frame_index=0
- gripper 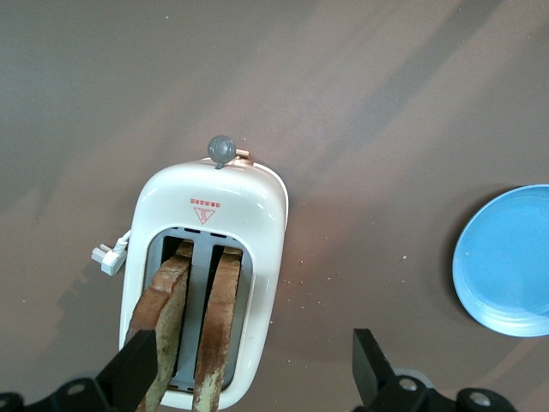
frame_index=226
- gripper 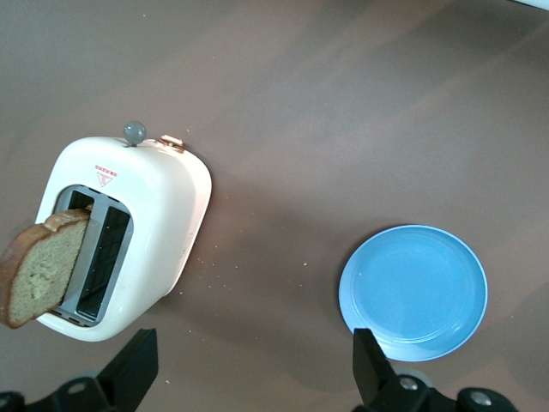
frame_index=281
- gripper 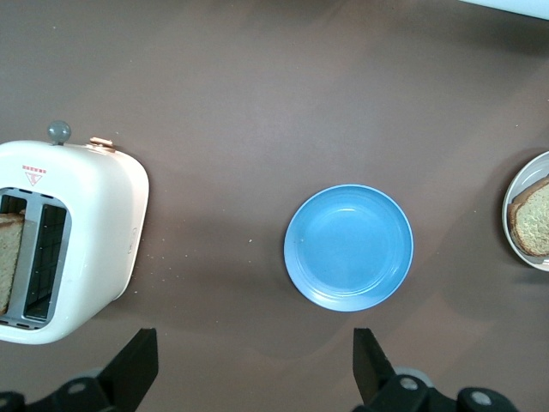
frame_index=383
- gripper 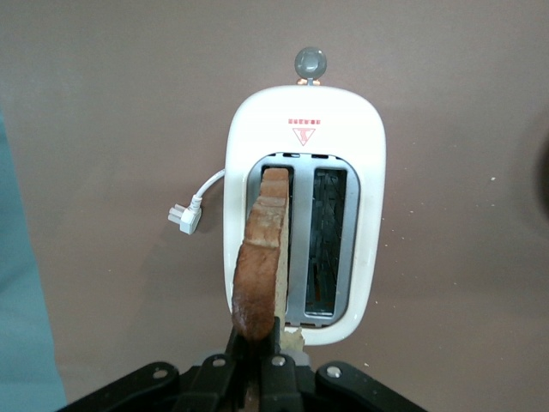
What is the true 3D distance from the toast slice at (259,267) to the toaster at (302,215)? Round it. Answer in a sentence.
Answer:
Taking depth into account, the toast slice at (259,267) and the toaster at (302,215) are 0.13 m apart.
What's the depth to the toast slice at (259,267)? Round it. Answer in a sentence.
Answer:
The toast slice at (259,267) sits 0.14 m from the camera.
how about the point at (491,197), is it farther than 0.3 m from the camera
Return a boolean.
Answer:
true
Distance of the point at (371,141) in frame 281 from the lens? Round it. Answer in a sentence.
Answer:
The distance from the camera to the point at (371,141) in frame 281 is 0.52 m.
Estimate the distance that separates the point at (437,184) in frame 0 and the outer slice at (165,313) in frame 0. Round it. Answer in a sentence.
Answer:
The straight-line distance between the point at (437,184) in frame 0 and the outer slice at (165,313) in frame 0 is 0.36 m.
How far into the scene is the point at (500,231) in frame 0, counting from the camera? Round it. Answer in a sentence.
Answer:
The depth of the point at (500,231) in frame 0 is 0.43 m.
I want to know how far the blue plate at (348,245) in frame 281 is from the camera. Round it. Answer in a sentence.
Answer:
The depth of the blue plate at (348,245) in frame 281 is 0.53 m.
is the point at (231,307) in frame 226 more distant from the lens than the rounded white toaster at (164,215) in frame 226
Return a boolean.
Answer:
true
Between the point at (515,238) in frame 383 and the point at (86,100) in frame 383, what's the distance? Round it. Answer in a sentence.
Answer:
The straight-line distance between the point at (515,238) in frame 383 and the point at (86,100) in frame 383 is 0.57 m.
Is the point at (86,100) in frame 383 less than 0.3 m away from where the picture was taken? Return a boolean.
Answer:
false
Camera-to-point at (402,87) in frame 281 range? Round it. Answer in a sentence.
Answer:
Seen from the camera, the point at (402,87) in frame 281 lies at a depth of 0.51 m.
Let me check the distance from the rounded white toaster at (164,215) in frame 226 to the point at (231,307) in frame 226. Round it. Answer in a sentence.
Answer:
The estimated distance from the point at (231,307) in frame 226 to the rounded white toaster at (164,215) in frame 226 is 0.23 m.
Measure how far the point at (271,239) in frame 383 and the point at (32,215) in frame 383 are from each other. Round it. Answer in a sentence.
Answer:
From the point at (271,239) in frame 383 to the point at (32,215) in frame 383 it is 0.46 m.
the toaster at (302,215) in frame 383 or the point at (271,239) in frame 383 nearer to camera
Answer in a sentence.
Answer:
Of the toaster at (302,215) in frame 383 and the point at (271,239) in frame 383, the camera is closer to the point at (271,239) in frame 383.
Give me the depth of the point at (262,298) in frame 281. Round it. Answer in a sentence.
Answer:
The scene depth at the point at (262,298) in frame 281 is 0.54 m.
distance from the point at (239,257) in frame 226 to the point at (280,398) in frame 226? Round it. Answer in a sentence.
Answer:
From the point at (239,257) in frame 226 to the point at (280,398) in frame 226 it is 0.24 m.
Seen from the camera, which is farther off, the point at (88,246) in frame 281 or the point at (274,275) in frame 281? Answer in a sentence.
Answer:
Looking at the point at (88,246) in frame 281 and the point at (274,275) in frame 281, the one further back is the point at (274,275) in frame 281.
